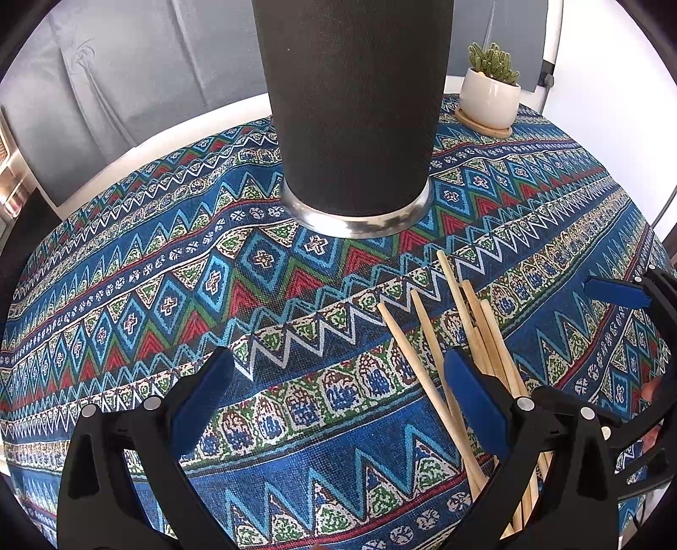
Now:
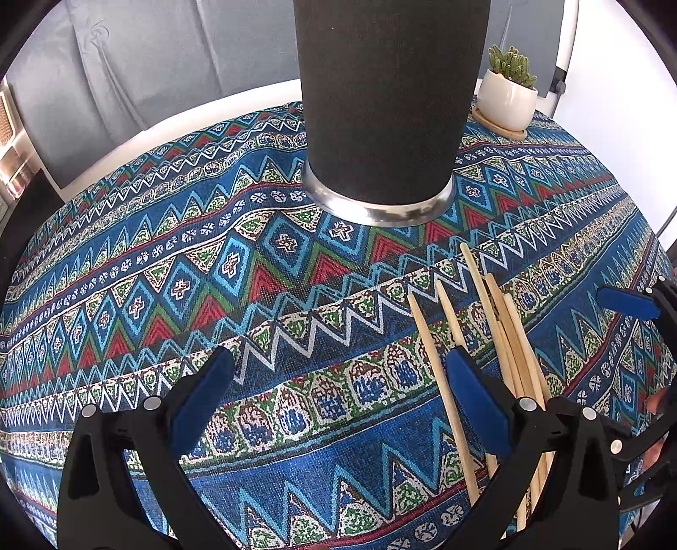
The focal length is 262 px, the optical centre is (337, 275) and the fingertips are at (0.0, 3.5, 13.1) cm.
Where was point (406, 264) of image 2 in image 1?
[379, 274]
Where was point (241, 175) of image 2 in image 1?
[222, 193]
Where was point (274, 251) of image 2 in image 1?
[251, 267]
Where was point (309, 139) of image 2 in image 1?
[283, 154]
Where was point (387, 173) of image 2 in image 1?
[360, 184]
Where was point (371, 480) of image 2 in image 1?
[343, 483]
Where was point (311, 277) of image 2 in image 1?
[286, 291]
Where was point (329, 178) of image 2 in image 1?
[303, 193]
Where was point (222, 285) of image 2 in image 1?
[206, 302]
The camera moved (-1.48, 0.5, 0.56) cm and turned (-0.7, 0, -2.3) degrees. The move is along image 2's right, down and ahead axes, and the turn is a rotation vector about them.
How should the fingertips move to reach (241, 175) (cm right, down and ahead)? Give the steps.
Match in image 1: (222, 193)
Lens distortion: too large to triangulate
Depth ≈ 17.9 cm
Right of the camera ≈ -7.3 cm
Down from the camera ≈ -7.6 cm
Offset = (right, down, depth) − fingertips = (-7.3, -7.6, 17.9) − (0.0, 3.5, 13.1) = (-7.3, -11.1, 4.8) cm
Is that point where the fingertips would close? no
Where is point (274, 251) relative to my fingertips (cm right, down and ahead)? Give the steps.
Match in image 1: (251, 267)
Lens distortion: small
Without the rotation = (251, 267) rotated by (0.7, 0, 2.3) degrees = (251, 260)
Disparity in x = 251 − 274 = -23 px
Pixels from centre = 251 − 337 = -86 px
Depth = (focal length × move right − pixels from centre × move ahead) ÷ disparity = (262 × (-1.48) − (-86) × 0.56) ÷ (-23) = (-387.76 − (-48.16)) ÷ (-23) = -339.6 ÷ (-23) = 14.8 cm
Right of the camera = (x − centre x) × depth ÷ focal length = (274 − 337) × 14.8 ÷ 262 = -3.6 cm
Down from the camera = (y − centre y) × depth ÷ focal length = (251 − 275) × 14.8 ÷ 262 = -1.4 cm
Offset = (right, down, depth) − fingertips = (-3.6, -1.4, 14.8) − (0.0, 3.5, 13.1) = (-3.6, -4.9, 1.7) cm
Is that point where the fingertips would close? no
